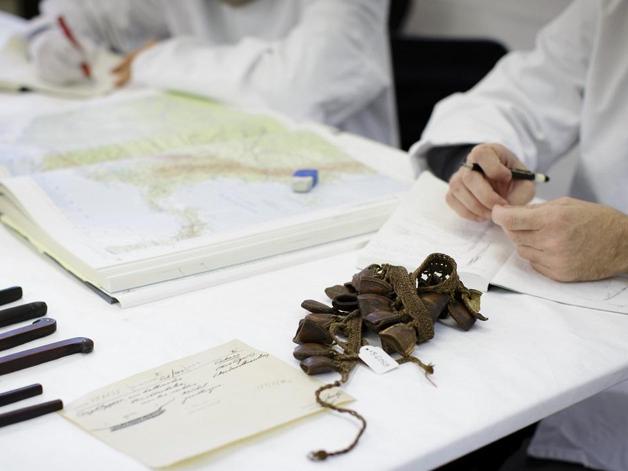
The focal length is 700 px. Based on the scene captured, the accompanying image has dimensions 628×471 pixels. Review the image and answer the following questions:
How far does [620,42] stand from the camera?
49.4 inches

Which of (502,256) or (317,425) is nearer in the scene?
(317,425)

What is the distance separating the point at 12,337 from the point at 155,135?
0.69 meters

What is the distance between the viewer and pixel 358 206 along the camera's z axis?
1.07 m

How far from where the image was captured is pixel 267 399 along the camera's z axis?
0.65 metres

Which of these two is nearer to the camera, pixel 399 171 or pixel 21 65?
pixel 399 171

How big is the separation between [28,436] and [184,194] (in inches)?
20.6

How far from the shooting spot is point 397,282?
0.78 metres

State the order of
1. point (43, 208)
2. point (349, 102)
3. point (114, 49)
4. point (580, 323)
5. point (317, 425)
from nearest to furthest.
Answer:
point (317, 425)
point (580, 323)
point (43, 208)
point (349, 102)
point (114, 49)

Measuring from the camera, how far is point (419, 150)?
122cm

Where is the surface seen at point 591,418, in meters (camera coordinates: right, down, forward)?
(0.44, 0.29, 1.14)

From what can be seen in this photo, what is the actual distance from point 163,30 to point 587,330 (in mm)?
1733

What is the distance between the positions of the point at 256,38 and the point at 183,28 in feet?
0.93

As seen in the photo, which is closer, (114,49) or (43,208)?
(43,208)

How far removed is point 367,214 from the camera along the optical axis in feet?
3.46

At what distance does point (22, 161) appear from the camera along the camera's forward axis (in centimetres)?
119

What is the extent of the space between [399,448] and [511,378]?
0.55ft

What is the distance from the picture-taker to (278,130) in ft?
4.57

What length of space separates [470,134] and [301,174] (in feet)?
1.00

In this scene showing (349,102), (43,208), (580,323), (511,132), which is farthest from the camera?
(349,102)

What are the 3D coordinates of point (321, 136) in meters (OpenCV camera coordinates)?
(0.02, -0.19, 1.37)

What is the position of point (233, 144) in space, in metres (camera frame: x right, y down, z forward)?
(-0.15, -0.17, 1.28)

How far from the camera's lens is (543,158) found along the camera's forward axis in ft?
4.51
